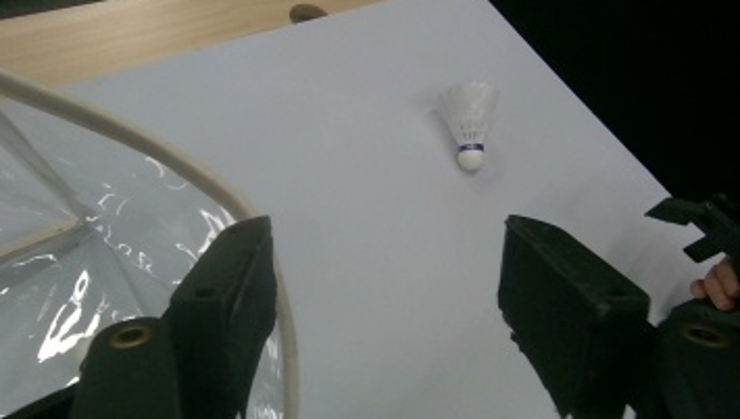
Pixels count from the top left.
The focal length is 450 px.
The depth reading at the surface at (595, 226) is 50 centimetres.
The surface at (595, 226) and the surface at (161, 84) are 45 centimetres apart.
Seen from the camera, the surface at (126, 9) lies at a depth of 43 centimetres.
